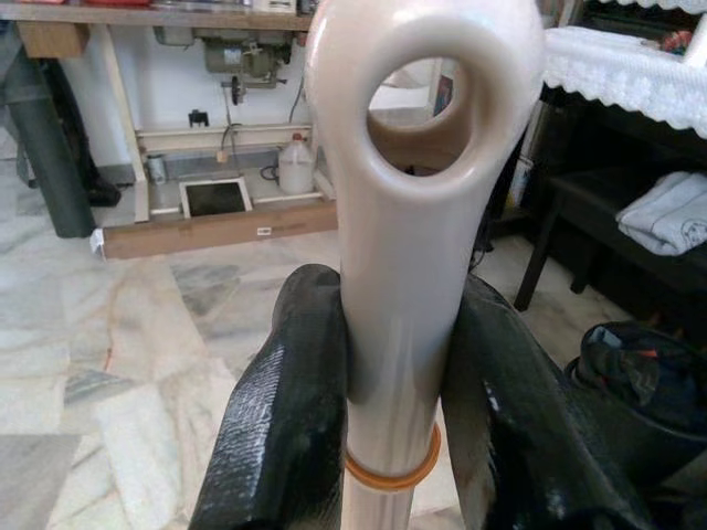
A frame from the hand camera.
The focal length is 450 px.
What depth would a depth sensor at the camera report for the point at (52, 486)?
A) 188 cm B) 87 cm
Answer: B)
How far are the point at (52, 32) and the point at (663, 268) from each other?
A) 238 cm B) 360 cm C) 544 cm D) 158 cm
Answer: D)
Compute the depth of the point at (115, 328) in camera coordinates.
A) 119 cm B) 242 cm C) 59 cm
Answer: A)
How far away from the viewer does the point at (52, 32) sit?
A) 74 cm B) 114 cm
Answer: B)
